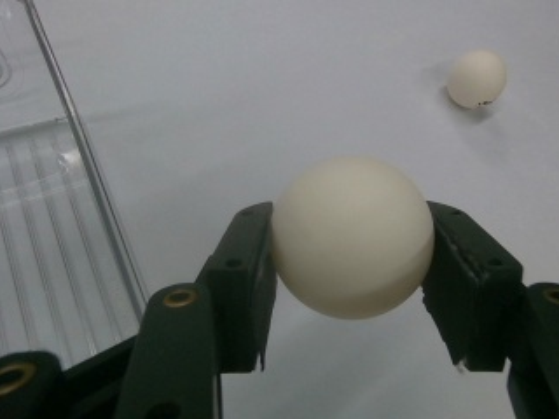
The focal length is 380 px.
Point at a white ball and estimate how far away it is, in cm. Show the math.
Pixel: (476, 82)
Opposite edges: (449, 79), (505, 79)
Size in the image = 505 - 449 = 56 px
Real size ~ 3.7 cm
Distance = focal length * real size / size in the image = 380 * 3.7 / 56 = 25.1 cm
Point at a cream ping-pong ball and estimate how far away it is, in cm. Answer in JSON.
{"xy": [353, 224], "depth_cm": 7.1}
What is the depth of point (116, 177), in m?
0.20
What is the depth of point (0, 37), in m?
0.23
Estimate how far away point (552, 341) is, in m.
0.05
